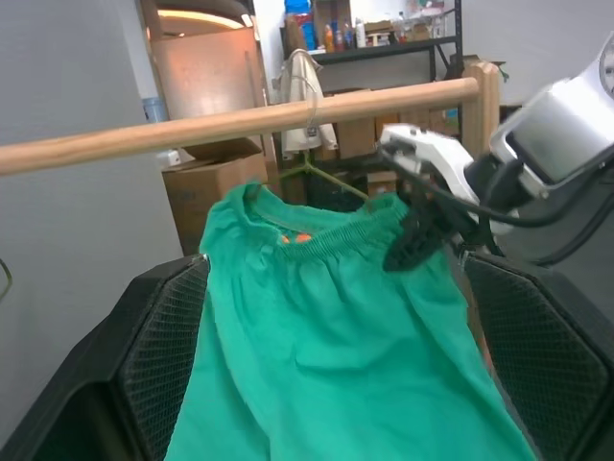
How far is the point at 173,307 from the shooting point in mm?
78

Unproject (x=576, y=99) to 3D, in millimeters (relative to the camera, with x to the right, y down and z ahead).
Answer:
(164, -82, 229)

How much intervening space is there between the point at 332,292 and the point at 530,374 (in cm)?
28.4

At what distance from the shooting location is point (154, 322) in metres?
0.069

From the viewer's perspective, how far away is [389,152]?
30.7 cm

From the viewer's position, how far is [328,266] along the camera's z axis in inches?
14.23

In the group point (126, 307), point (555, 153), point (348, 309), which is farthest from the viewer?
point (348, 309)

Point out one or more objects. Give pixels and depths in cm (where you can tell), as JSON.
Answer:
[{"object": "wire hanger", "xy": [309, 167]}, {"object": "teal shorts", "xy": [326, 317], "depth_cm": 35.2}, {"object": "wooden rod", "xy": [239, 122], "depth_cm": 34.9}]

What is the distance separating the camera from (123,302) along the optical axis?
7.4cm

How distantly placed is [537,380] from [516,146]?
23.0 centimetres

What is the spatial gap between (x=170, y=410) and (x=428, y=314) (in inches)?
11.26

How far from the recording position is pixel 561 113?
9.14 inches

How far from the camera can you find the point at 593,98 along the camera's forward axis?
0.227m

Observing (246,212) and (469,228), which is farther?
(246,212)

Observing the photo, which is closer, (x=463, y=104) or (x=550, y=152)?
(x=550, y=152)

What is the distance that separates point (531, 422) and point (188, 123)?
0.339 m

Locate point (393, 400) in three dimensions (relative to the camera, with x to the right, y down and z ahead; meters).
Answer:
(0.075, 0.145, 0.328)

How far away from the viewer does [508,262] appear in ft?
0.285
